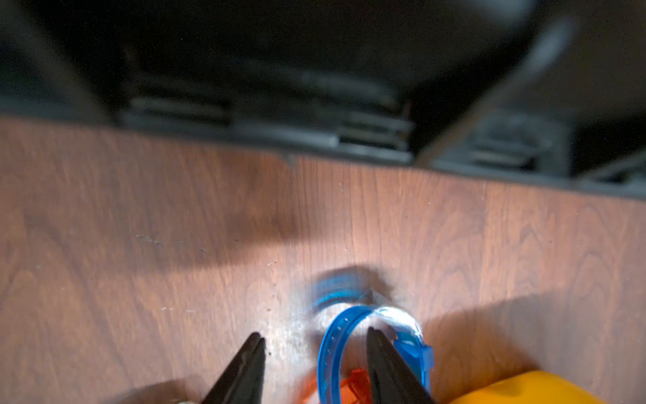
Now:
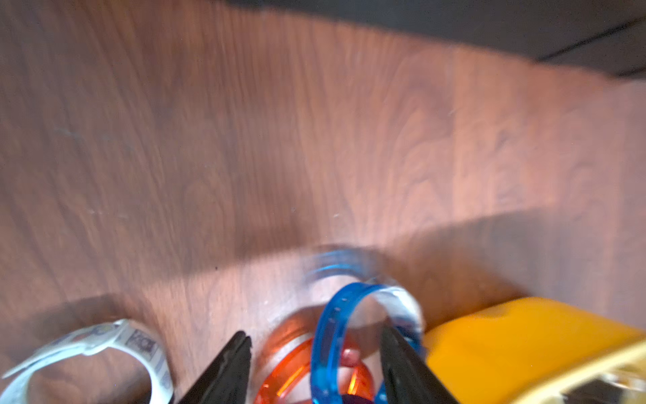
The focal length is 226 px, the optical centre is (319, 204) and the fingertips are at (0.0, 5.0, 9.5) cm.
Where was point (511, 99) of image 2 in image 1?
[535, 199]
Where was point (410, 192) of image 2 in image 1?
[443, 282]
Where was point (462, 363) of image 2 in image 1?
out of view
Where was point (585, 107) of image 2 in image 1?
[597, 204]
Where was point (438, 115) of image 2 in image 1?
[473, 214]
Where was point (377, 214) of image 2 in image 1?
[413, 302]
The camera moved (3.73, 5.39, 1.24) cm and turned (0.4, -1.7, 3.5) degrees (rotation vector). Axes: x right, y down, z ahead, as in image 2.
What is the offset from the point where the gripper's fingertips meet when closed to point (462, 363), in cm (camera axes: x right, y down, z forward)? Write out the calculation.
Same point in image 1: out of view, so can't triangulate
Depth ≈ 12.1 cm
Right of the camera ≈ 7.7 cm
Down from the camera ≈ 8.0 cm
From the fingertips = (right, down, depth) − fingertips = (7.7, 8.0, 12.1) − (0.0, 5.0, 9.5) = (7.7, 3.0, 2.6) cm
Would closing now pinch that exact spot? no
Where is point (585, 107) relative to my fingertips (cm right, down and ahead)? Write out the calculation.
Same point in image 1: (597, 204)
Lens distortion: small, but non-square pixels can throw off triangulation
Depth ≈ 16.5 cm
Right of the camera ≈ 19.5 cm
Down from the camera ≈ -6.7 cm
From the fingertips = (right, down, depth) − fingertips = (19.5, -6.7, 16.5) − (0.0, 5.0, 9.5) = (19.5, -11.7, 7.0) cm
Would closing now pinch that exact spot? no
